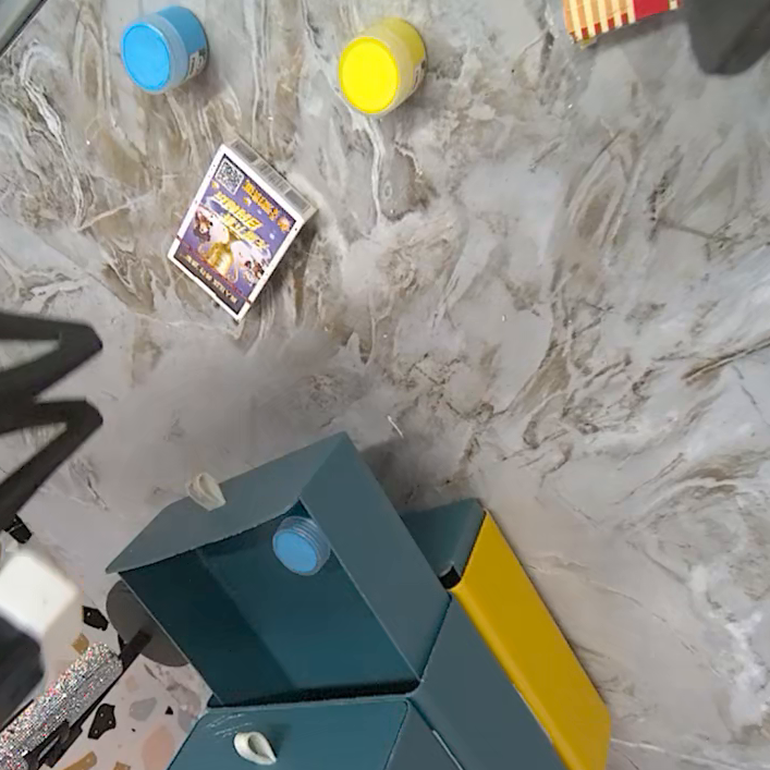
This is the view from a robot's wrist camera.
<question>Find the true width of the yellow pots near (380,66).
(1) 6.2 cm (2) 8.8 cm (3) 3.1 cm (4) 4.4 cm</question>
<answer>(4) 4.4 cm</answer>
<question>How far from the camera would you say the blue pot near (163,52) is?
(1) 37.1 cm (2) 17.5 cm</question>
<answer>(1) 37.1 cm</answer>
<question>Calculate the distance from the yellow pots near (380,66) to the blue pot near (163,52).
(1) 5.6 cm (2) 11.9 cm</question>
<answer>(2) 11.9 cm</answer>
